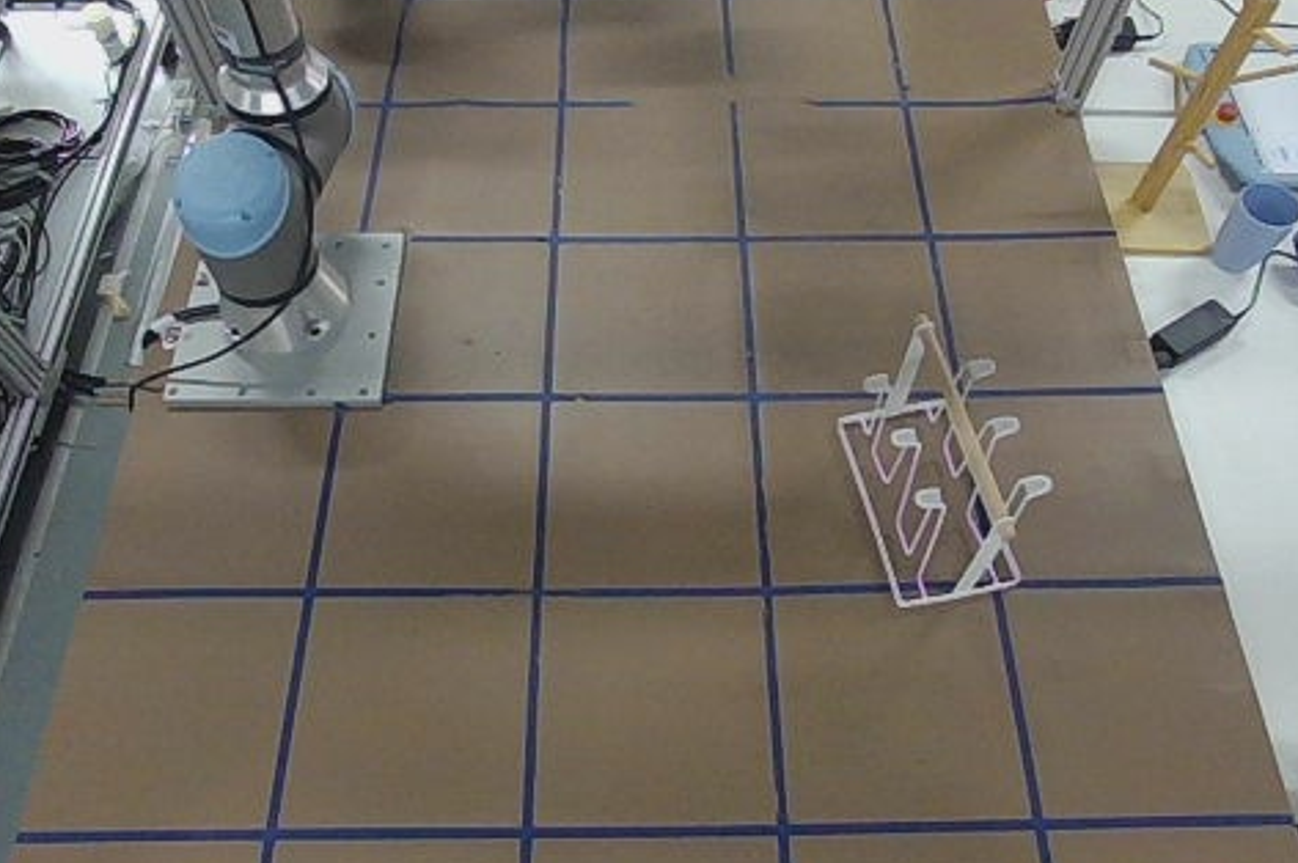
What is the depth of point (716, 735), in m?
0.991
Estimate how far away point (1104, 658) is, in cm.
102.2
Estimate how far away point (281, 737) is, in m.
0.989
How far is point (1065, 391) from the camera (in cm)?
118.0
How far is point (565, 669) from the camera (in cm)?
102.4
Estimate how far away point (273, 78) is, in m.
1.041
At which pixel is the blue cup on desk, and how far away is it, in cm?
(1255, 223), 129.0 cm
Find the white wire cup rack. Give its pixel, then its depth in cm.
(922, 457), 114.0 cm
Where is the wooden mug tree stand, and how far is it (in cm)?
(1156, 202), 139.5 cm
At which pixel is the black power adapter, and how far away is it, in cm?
(1170, 342), 128.2 cm
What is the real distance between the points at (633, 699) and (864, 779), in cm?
23.3
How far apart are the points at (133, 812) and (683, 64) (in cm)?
115.8
